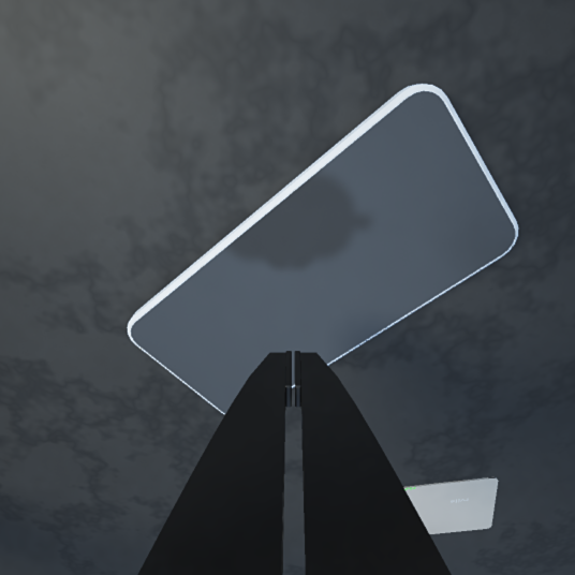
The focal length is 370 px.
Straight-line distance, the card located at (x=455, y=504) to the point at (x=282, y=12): 27.9 cm.
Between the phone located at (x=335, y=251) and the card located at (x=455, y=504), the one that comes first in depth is the phone.
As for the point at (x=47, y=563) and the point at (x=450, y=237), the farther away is the point at (x=47, y=563).
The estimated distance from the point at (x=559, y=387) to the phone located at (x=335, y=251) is 14.6 cm.
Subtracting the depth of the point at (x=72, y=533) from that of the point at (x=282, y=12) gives -13.6 cm.
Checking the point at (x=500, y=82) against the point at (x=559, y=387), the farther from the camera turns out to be the point at (x=559, y=387).
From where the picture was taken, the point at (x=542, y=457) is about 21.8 cm away.
